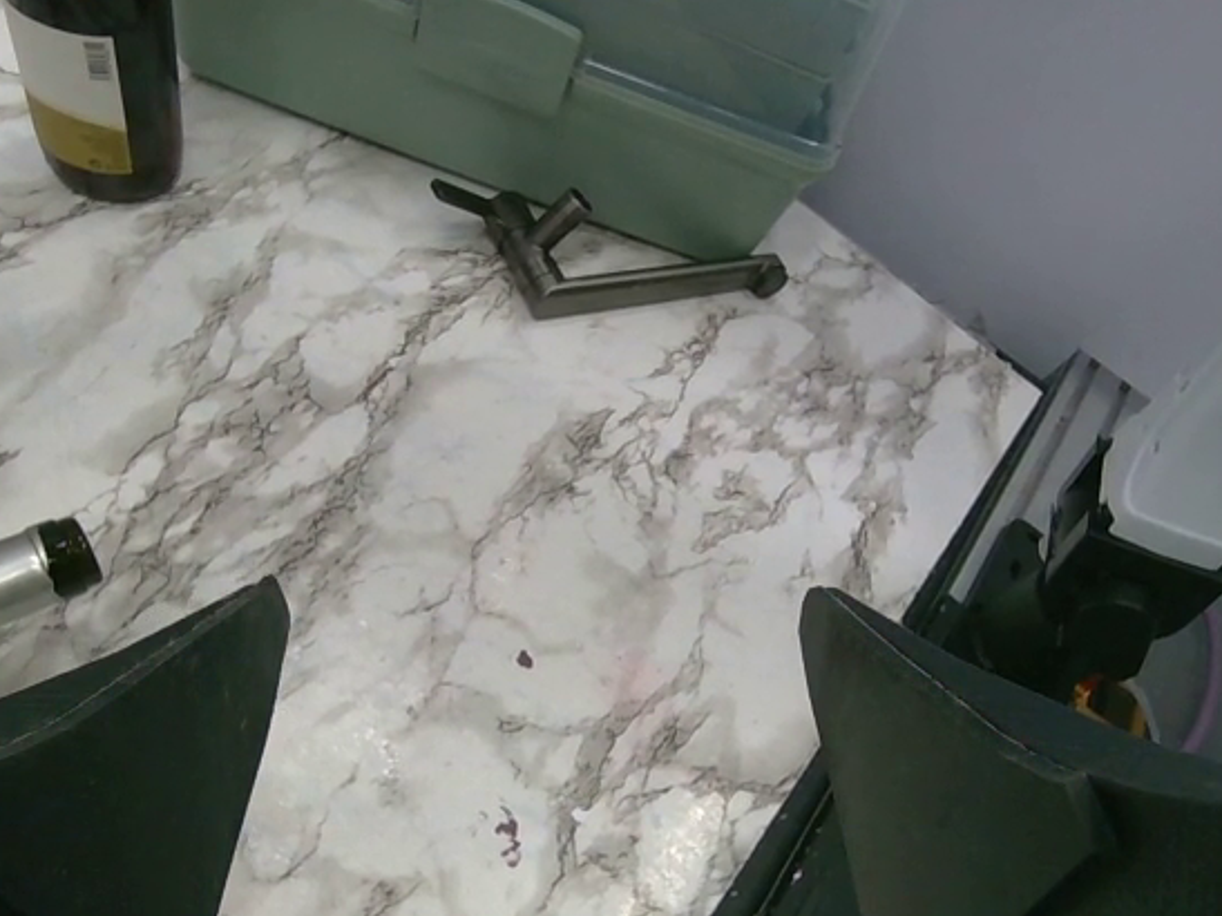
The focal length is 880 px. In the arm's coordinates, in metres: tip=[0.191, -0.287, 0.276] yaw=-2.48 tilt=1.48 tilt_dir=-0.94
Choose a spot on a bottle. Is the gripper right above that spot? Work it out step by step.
Bottle: at (90, 10)
Going straight down, the gripper lands at: (377, 892)
Gap right in the image ≈ -0.192 m
Gap up in the image ≈ 0.348 m
Image right, in the arm's axes = (cos(yaw), sin(yaw)) = (cos(-2.48), sin(-2.48)) = (-0.789, -0.614)
Image up, in the arm's axes = (-sin(yaw), cos(yaw)) = (0.614, -0.789)
Move = gap right * image right + gap up * image up = -0.192 * (-0.789, -0.614) + 0.348 * (0.614, -0.789) = (0.365, -0.157) m
New position = tip + move = (0.191, -0.287) + (0.365, -0.157) = (0.556, -0.444) m
Distance to move = sqrt(0.365^2 + (-0.157)^2) = 0.397 m
Lined up (within 0.02 m)? 0.397 >= 0.02, so no
